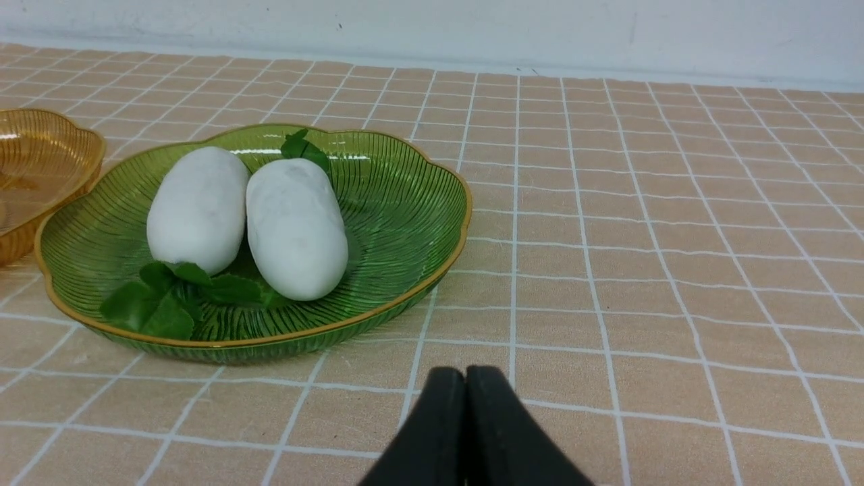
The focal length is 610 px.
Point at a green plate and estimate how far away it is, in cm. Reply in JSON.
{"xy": [403, 194], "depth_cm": 42.9}
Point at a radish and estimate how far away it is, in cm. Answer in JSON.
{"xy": [295, 225], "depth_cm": 32.9}
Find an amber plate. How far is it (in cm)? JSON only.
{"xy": [52, 152], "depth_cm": 45.7}
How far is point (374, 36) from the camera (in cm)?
69.6
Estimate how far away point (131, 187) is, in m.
0.402
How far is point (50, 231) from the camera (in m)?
0.349
